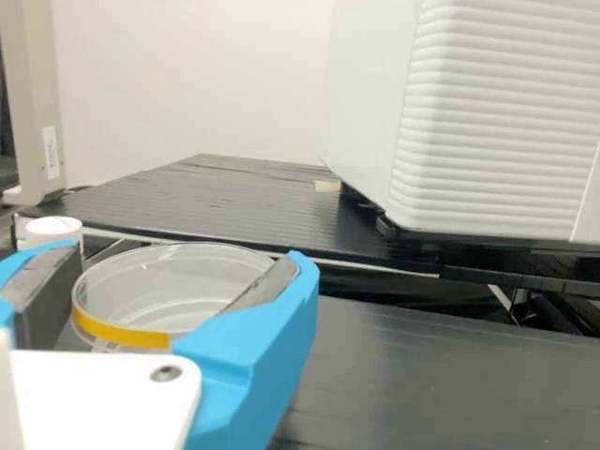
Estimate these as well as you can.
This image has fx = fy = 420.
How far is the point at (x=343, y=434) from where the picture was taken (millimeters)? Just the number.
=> 158
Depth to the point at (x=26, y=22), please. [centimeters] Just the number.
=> 35.3
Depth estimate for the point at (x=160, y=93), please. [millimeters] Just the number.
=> 998
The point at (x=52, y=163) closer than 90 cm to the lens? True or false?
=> true
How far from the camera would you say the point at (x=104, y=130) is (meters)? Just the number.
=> 1.037
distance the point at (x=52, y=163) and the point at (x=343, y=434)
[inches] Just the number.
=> 15.8
